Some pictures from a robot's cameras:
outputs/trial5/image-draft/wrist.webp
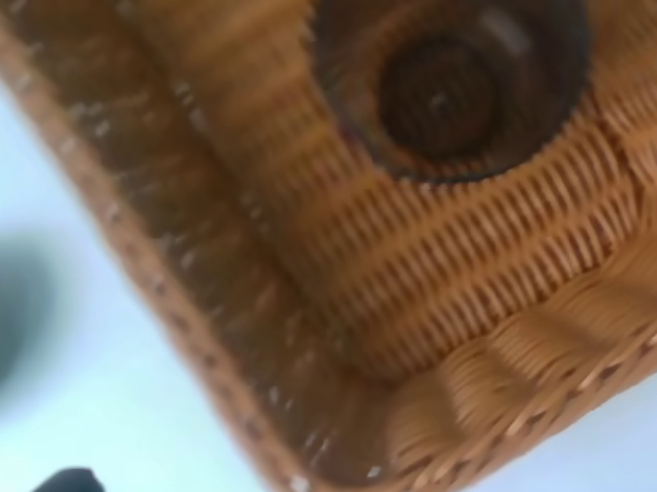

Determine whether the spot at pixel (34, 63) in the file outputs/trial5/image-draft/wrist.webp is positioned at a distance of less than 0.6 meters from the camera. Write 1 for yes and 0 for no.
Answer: 1
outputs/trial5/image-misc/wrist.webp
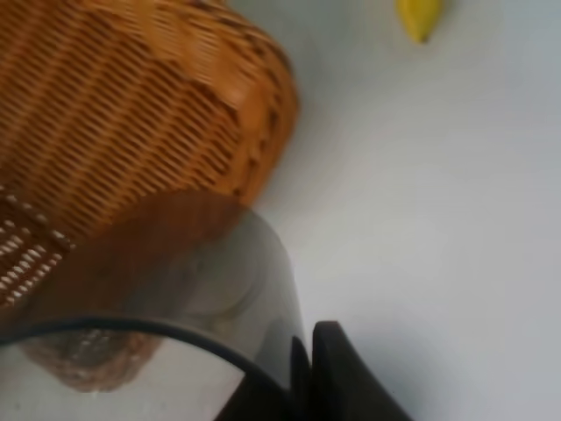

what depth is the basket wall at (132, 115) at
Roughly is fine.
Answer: 0.31 meters
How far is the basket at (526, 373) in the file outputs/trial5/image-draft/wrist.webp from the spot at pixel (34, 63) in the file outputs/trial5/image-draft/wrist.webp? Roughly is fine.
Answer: 0.18 meters
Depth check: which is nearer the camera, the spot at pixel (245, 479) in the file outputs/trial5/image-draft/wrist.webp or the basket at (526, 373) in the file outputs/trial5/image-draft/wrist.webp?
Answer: the basket at (526, 373) in the file outputs/trial5/image-draft/wrist.webp
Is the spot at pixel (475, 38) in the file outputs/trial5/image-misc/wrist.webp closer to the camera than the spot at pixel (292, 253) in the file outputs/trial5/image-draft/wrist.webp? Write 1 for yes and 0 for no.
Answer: 1
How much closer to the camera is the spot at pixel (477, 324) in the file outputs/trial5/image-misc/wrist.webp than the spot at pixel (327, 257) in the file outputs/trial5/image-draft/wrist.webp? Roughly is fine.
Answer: 0.05 meters
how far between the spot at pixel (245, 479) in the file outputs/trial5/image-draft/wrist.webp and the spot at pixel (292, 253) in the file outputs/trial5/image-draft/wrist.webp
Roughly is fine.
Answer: 0.09 meters
